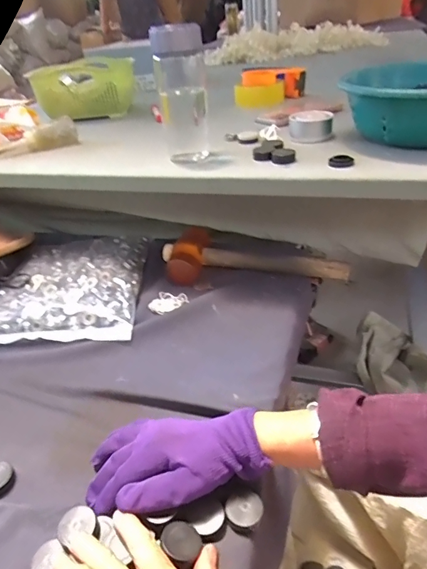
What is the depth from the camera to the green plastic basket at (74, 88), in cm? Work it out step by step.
Edge pixels: (32, 91), (135, 83)
Actual size across the view ≈ 24.5 cm
Size in the image = √((135 − 32)² + (91 − 83)²) = 103 px
Focal length ≈ 420 px
Distance from the camera = focal length × actual size / size in the image = 420 × 24.5 / 103 = 99.9 cm
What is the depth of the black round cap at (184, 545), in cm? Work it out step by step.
Edge pixels: (160, 542), (202, 542)
Actual size across the view ≈ 3.5 cm
Size in the image = 202 − 160 = 42 px
Distance from the camera = focal length × actual size / size in the image = 420 × 3.5 / 42 = 35.0 cm
